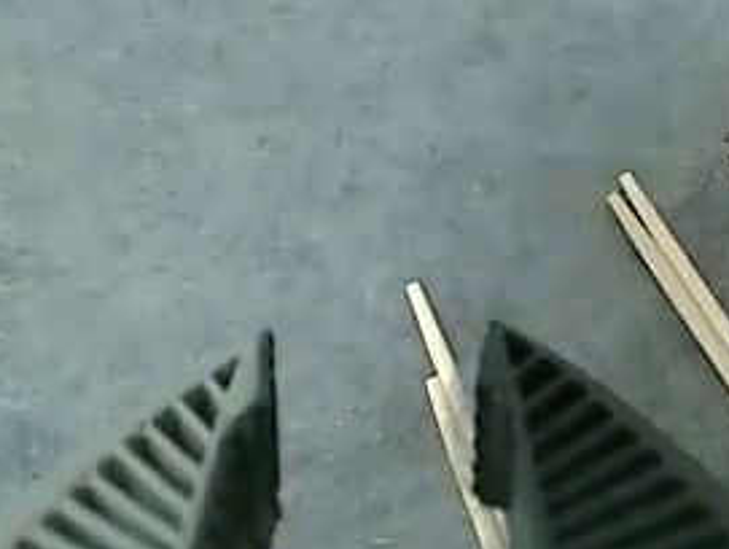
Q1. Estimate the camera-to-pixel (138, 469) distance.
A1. 10.6cm

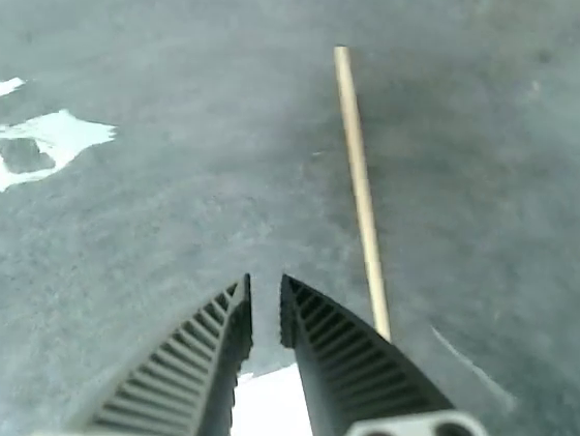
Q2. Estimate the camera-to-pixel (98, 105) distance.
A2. 23.4cm

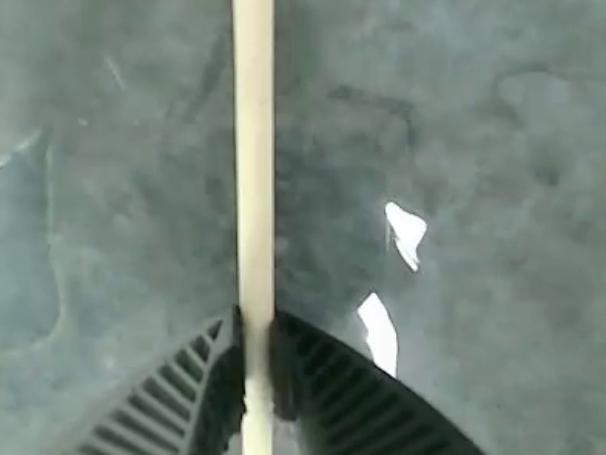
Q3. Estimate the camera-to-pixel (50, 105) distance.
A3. 10.9cm

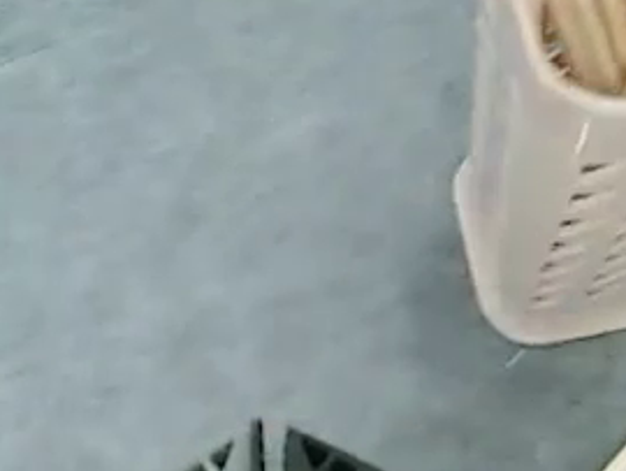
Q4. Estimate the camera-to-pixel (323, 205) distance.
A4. 36.9cm

